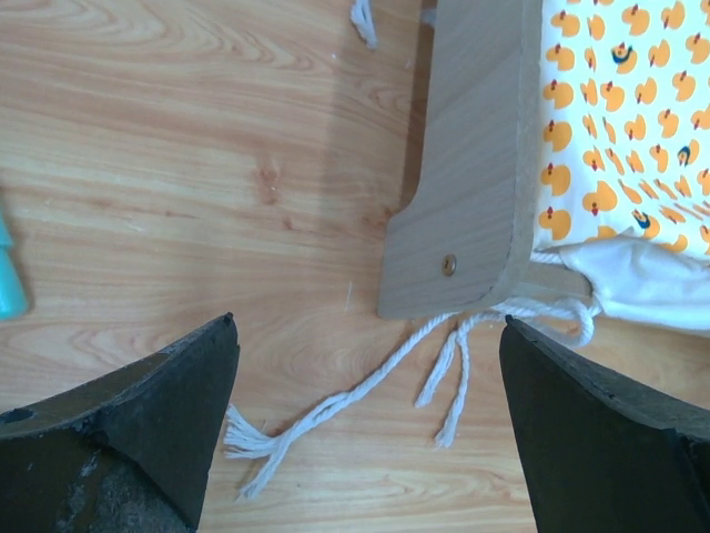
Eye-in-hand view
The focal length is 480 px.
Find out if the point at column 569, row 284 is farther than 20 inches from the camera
No
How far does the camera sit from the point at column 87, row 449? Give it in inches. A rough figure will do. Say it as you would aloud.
Three inches
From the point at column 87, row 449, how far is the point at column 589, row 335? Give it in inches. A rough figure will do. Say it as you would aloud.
Ten inches
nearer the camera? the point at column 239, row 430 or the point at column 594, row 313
The point at column 594, row 313
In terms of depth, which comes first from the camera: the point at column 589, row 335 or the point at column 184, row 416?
The point at column 184, row 416
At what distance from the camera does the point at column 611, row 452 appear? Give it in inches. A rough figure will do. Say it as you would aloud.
Three inches
